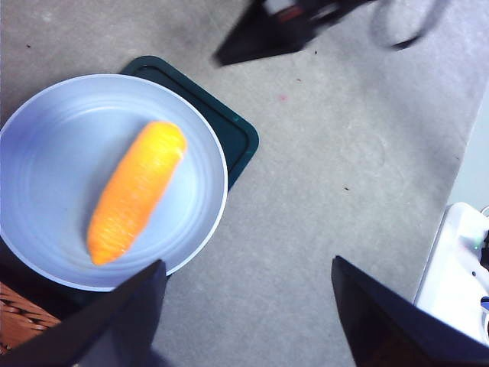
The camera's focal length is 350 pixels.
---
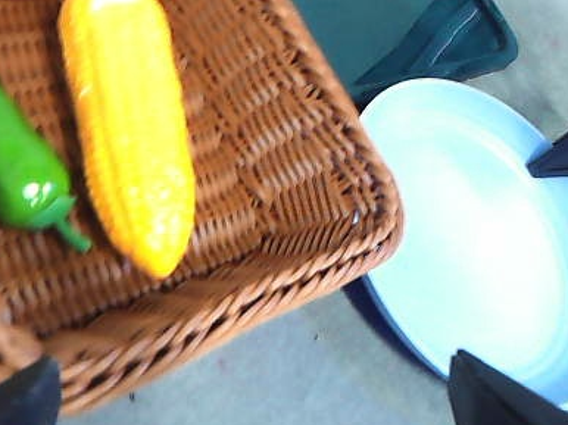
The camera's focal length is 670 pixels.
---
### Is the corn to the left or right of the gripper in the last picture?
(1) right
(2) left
(2)

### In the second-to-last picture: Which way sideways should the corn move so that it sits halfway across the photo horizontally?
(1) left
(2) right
(2)

